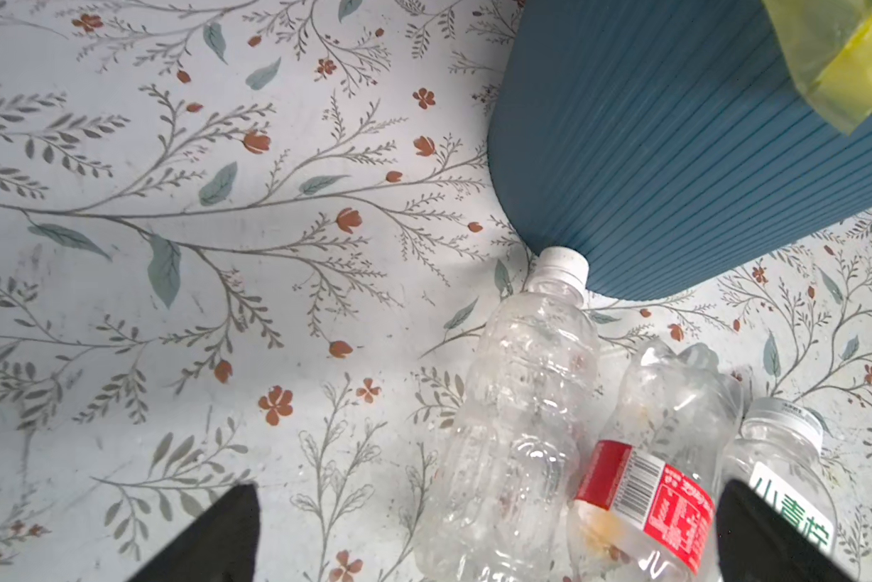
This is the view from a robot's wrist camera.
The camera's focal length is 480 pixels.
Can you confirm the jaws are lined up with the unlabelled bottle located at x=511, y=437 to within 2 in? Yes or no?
No.
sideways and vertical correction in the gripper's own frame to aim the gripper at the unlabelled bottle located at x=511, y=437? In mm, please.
Right: 14 mm, then down: 85 mm.
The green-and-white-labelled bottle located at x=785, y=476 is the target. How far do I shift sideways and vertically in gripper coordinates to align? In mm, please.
Right: 168 mm, then down: 142 mm.
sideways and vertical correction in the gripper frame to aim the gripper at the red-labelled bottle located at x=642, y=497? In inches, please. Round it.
Right: 3 in, then down: 4 in.
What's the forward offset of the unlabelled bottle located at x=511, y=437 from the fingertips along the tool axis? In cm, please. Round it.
9 cm.
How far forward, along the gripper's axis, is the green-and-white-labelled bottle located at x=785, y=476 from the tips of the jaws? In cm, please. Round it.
12 cm.
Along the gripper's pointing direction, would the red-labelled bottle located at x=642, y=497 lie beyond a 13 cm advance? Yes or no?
No.
